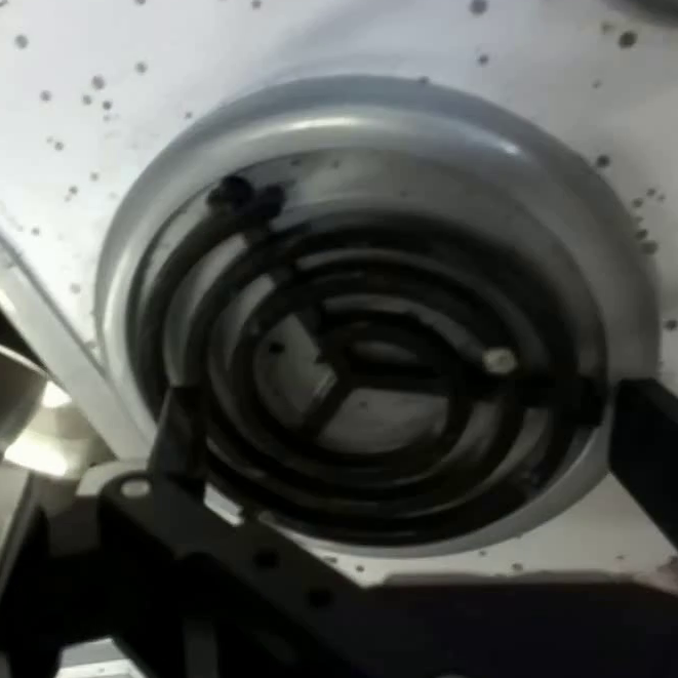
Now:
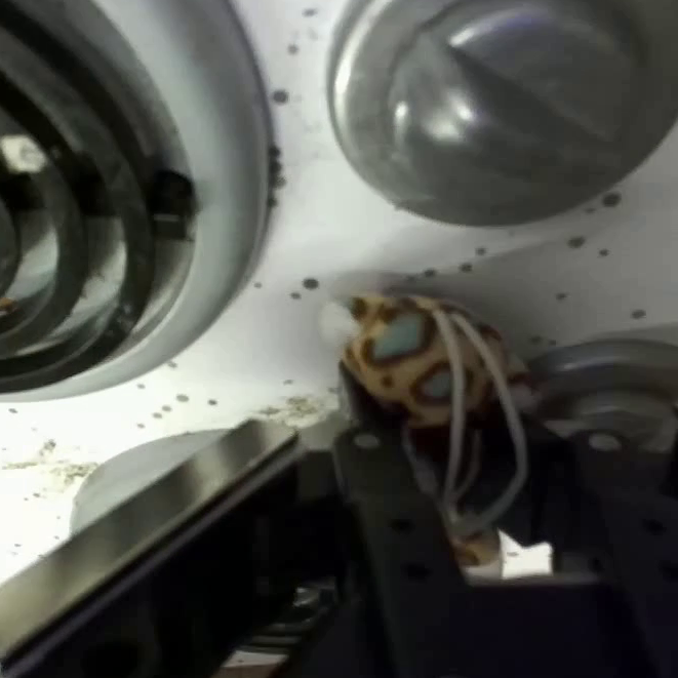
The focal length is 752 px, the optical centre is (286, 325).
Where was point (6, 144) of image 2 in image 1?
[490, 353]
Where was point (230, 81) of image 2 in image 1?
[651, 313]
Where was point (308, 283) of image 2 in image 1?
hidden
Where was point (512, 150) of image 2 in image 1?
out of view
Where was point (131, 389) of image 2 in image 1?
[488, 550]
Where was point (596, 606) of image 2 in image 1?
on the gripper
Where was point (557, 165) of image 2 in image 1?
out of view
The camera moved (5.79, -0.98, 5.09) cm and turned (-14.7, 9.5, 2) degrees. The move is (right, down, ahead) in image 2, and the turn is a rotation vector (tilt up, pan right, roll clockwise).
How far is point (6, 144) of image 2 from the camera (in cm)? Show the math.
Match in image 1: (490, 353)
Lens distortion: small
Corrected for the turn = (490, 353) rotated by (14.7, -9.5, -2) degrees = (361, 154)
Shift in x = 361 - 6 = 355 px
Pixels from centre = 361 - 286 = 75 px
Depth = (focal length × move right - pixels from centre × move ahead) / shift = (752 × 5.79 - 75 × 5.09) / 355 = (4354.08 - 381.75) / 355 = 3972.33 / 355 = 11.2 cm
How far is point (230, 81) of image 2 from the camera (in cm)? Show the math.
Match in image 1: (651, 313)
Lens distortion: small
Corrected for the turn = (651, 313) rotated by (14.7, -9.5, -2) degrees = (513, 111)
Shift in x = 513 - 230 = 283 px
Pixels from centre = 513 - 286 = 227 px
Depth = (focal length × move right - pixels from centre × move ahead) / shift = (752 × 5.79 - 227 × 5.09) / 283 = (4354.08 - 1155.43) / 283 = 3198.65 / 283 = 11.3 cm
